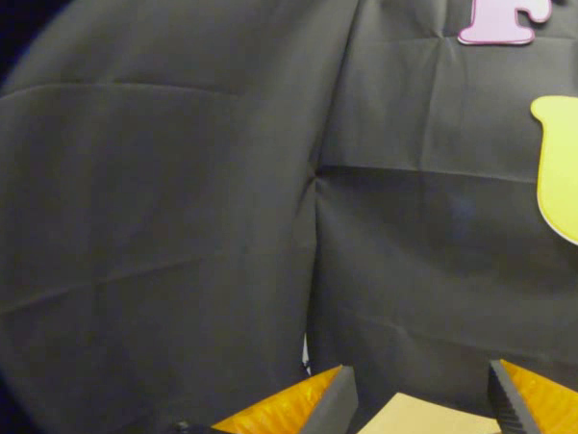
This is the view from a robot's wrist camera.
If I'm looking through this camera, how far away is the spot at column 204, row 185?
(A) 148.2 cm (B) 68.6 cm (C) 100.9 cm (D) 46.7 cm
B

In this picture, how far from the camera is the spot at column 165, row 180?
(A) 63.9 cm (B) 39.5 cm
A

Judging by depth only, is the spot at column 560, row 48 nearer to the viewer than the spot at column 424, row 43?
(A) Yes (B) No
A

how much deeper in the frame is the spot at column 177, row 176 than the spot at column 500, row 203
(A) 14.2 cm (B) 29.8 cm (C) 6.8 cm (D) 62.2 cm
A

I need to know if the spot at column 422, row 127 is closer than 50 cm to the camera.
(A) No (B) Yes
A

